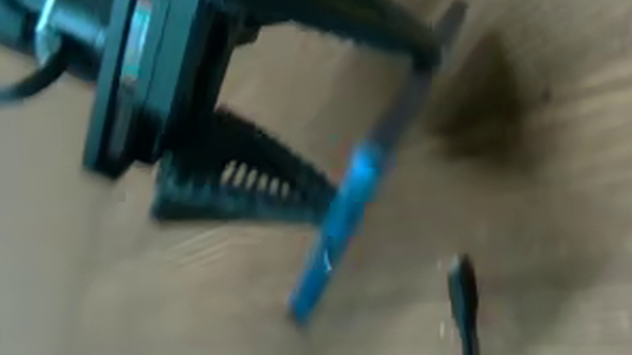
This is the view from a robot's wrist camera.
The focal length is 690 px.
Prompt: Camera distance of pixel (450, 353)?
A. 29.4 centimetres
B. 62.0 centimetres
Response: A

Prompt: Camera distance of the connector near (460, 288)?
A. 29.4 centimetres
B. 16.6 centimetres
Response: A

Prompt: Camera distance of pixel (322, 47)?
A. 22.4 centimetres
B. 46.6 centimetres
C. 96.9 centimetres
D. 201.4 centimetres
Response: B

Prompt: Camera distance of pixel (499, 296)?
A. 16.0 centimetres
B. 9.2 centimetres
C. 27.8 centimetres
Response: C

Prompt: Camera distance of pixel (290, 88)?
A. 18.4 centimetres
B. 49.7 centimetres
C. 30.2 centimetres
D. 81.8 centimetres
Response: B

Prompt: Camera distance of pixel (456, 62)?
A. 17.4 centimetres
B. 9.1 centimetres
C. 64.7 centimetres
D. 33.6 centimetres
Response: D

